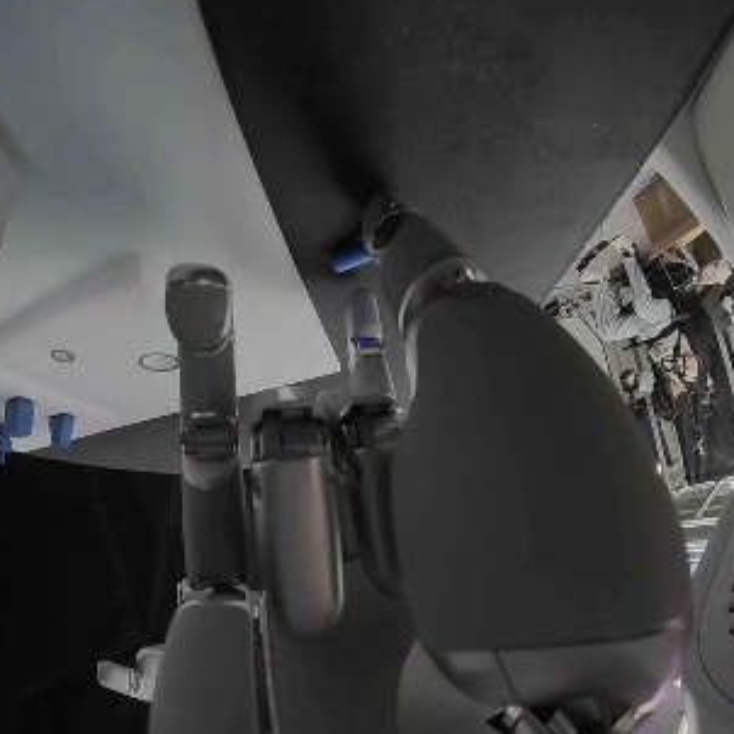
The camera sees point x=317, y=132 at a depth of 8.1 centimetres.
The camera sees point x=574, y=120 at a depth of 8.3 centimetres.
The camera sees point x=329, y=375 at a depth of 27.1 centimetres.
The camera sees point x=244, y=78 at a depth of 6.2 centimetres.
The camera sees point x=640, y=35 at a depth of 5.2 centimetres.
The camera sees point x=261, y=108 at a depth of 7.0 centimetres.
